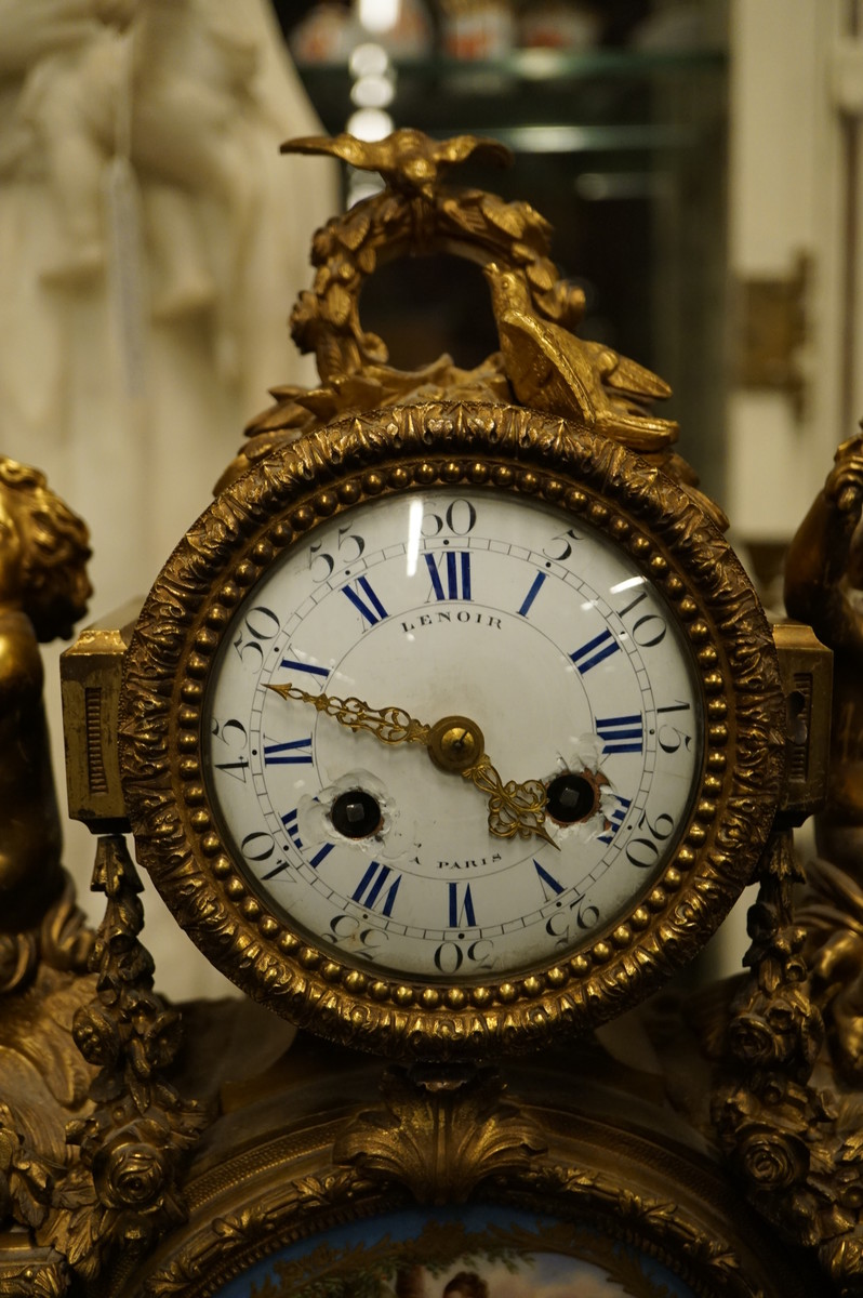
* **the acanthus leaf ornament near 440,1136 length:** 42 mm.
* **the clock dial near 452,731_width:** 132 mm.
* **the white enamel dial near 480,664 grasp width:** 101 mm.
* **max dimension of the bird figure near 403,157:** 50 mm.
